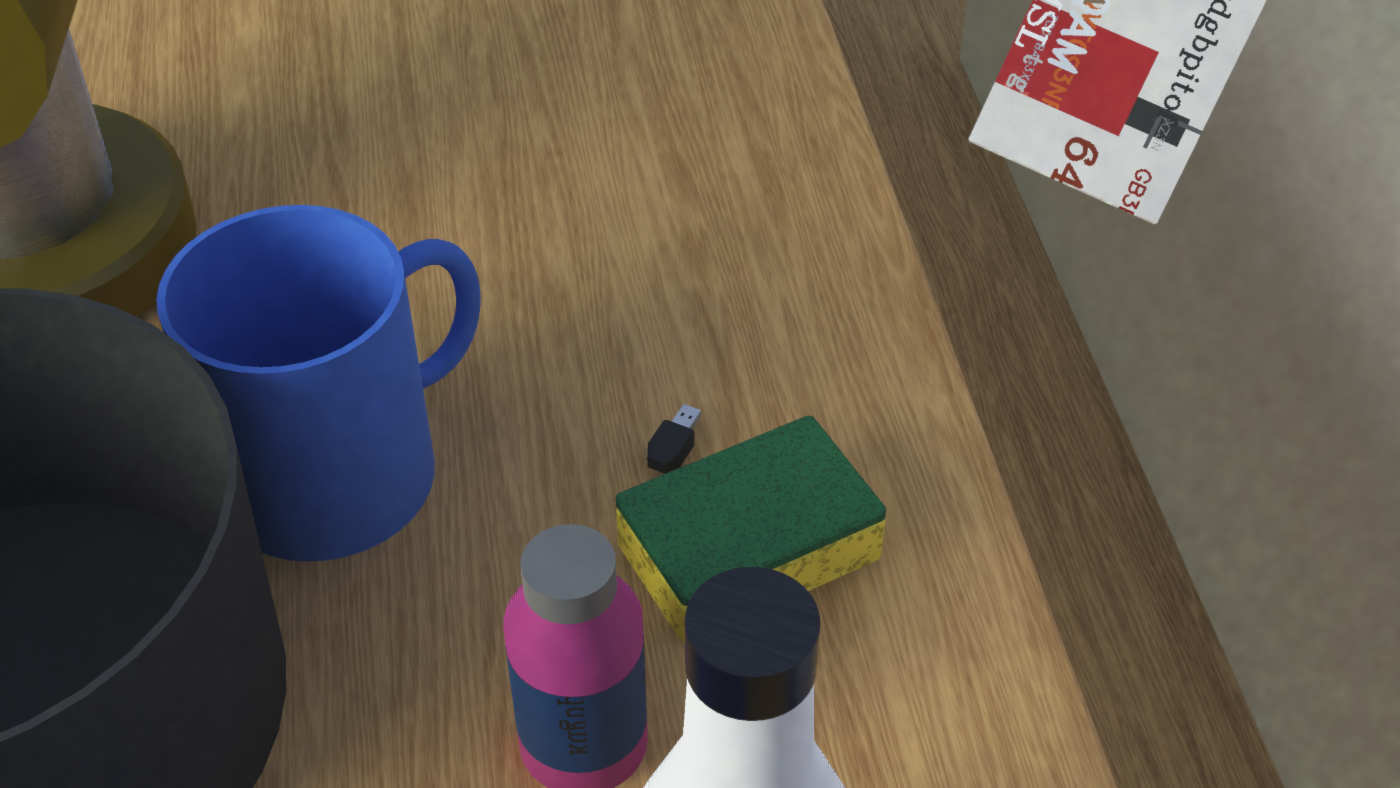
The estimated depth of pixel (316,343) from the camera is 29.1 in.
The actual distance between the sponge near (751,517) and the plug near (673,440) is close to 2.6 in.
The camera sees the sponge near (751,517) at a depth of 26.9 in.
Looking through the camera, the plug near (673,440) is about 29.0 in away.
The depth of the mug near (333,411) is 25.7 in.
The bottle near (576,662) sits 22.9 in from the camera.
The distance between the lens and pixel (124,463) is 27.6 in.
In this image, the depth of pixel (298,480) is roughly 26.5 in.
